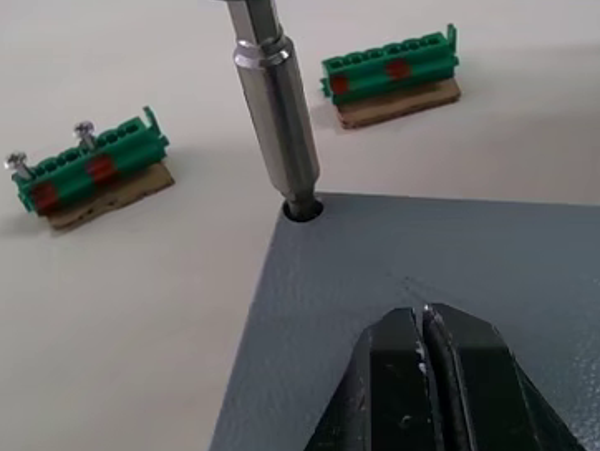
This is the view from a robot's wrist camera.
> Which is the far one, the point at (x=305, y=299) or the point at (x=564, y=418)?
point at (x=305, y=299)
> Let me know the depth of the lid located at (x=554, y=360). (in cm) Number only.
9.5
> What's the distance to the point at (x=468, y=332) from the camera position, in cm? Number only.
9.2
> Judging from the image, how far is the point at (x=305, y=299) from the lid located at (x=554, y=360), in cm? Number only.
4.1
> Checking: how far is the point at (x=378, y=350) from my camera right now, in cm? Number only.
8.7
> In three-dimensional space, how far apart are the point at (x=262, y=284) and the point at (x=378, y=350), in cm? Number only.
3.1
